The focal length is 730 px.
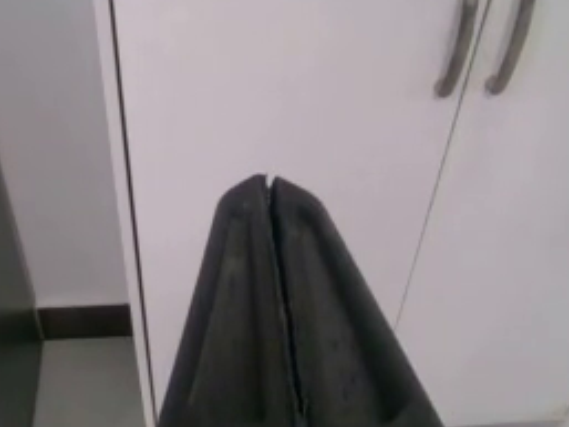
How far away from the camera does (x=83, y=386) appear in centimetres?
109.9

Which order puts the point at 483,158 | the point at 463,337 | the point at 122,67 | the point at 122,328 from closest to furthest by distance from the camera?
the point at 122,67
the point at 483,158
the point at 463,337
the point at 122,328

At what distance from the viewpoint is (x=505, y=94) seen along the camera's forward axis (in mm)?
608

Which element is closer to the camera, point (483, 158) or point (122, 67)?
point (122, 67)

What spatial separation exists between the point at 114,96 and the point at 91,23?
0.326 metres

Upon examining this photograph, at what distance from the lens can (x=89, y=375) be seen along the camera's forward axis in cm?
111.6

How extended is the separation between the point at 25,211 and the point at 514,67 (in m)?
0.691

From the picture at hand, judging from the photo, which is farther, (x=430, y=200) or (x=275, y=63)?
(x=430, y=200)

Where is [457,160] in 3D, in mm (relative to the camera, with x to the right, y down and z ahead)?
(147, -46, 644)

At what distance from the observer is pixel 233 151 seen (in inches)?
23.38

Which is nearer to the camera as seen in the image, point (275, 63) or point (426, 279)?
point (275, 63)

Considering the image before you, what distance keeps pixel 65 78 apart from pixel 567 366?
2.298ft

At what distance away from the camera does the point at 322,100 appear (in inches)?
22.57

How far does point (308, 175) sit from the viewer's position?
612 mm

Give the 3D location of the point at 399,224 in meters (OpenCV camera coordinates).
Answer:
(0.104, 0.011, 0.681)

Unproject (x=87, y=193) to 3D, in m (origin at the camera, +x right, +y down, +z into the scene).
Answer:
(-0.276, -0.028, 0.986)

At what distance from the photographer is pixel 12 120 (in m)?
0.890

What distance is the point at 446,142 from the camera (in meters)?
0.624

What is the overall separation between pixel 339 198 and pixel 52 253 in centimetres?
57.3

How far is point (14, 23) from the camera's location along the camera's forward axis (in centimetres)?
80.5

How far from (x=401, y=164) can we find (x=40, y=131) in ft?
1.646

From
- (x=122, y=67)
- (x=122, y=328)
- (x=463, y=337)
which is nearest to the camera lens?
(x=122, y=67)

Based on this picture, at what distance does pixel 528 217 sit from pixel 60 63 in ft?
1.798
